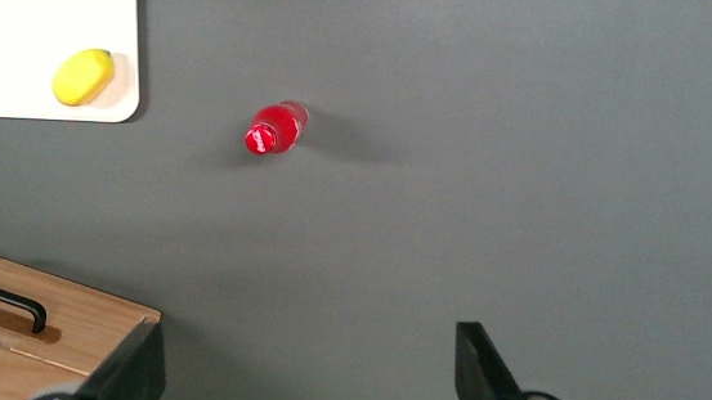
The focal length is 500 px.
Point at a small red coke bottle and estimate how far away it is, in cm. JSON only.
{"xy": [280, 122], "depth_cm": 49.4}
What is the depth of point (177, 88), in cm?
63.6
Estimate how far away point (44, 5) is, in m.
0.623
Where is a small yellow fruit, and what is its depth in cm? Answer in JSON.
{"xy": [88, 71], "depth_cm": 59.2}
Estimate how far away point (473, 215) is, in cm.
65.4
